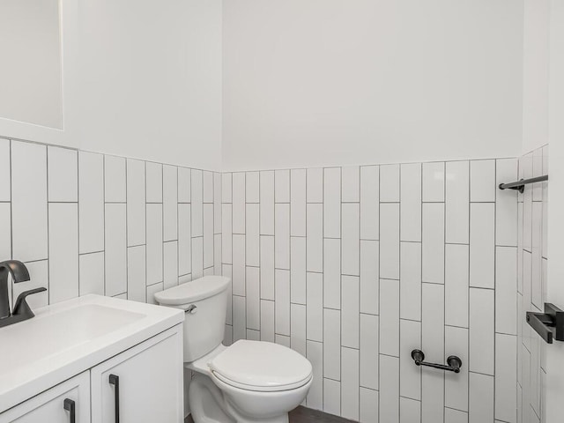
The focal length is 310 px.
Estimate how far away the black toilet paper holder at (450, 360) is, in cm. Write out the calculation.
Edge pixels: (410, 356), (462, 365)
Actual span ≈ 23.8 cm
Apparent span = sqrt((462 - 410)^2 + (365 - 356)^2) = 53 px
Distance = focal length * actual span / apparent span = 310 * 23.8 / 53 = 139.2 cm
